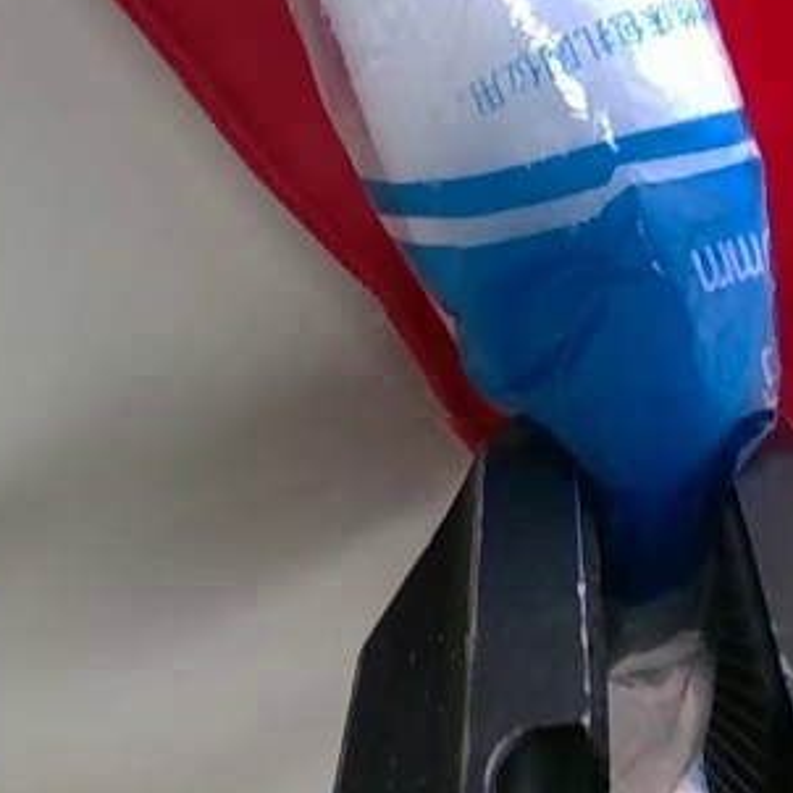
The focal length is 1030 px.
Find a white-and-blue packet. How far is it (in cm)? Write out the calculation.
Location: (510, 61)
Edges: (360, 179), (719, 36)
Apparent size = √((719 − 360)² + (179 − 36)²) = 386 px
Physical size ≈ 2.8 cm
Distance = focal length × physical size / apparent size = 1030 × 2.8 / 386 = 7.5 cm
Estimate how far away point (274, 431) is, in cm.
10.4
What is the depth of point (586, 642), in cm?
6.3
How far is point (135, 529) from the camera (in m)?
0.099
